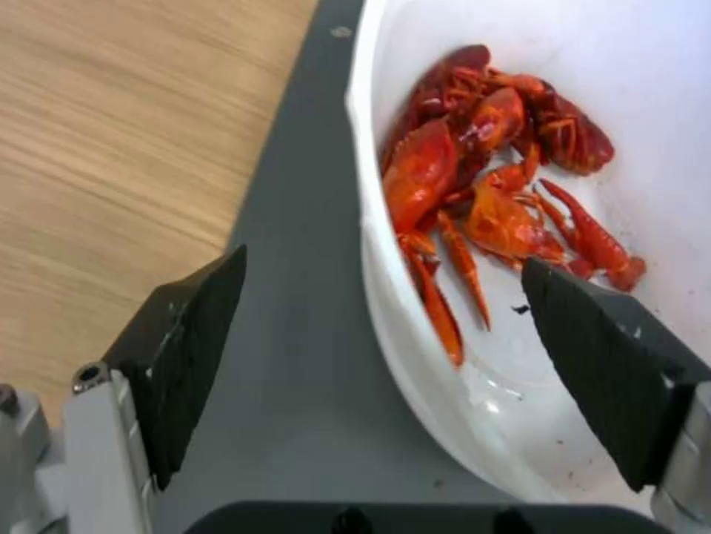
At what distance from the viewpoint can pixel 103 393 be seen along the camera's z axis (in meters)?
0.07

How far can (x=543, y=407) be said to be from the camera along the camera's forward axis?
0.639 feet

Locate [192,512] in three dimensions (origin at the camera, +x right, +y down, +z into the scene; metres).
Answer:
(-0.073, 0.082, 0.160)

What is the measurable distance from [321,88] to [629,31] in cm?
18.1

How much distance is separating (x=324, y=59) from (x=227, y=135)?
80 millimetres

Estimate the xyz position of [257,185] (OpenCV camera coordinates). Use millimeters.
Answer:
(-58, -38, 212)

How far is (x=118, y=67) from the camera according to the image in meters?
0.22

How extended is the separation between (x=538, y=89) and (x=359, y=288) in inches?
5.59

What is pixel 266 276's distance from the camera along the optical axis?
7.83 inches

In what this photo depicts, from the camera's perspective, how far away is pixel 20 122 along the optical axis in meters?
0.20

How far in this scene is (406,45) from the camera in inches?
7.09

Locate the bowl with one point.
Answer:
(667, 111)

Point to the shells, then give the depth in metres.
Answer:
(489, 185), 0.205 metres

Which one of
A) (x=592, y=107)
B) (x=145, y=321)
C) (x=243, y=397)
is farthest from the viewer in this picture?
(x=592, y=107)

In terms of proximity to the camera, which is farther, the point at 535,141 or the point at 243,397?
the point at 535,141

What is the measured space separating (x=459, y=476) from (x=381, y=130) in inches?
5.74

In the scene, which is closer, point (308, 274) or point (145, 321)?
point (145, 321)

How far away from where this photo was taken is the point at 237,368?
0.18 m

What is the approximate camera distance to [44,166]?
19.3 centimetres
